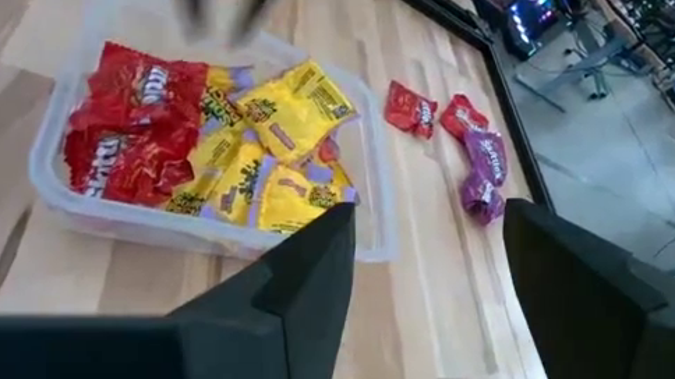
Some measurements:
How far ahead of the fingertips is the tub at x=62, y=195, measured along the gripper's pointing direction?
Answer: Estimated 9.5 cm.
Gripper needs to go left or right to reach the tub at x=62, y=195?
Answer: Left, judging by the image.
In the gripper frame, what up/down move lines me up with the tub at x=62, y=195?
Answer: It's 4.2 cm down in the gripper's frame.
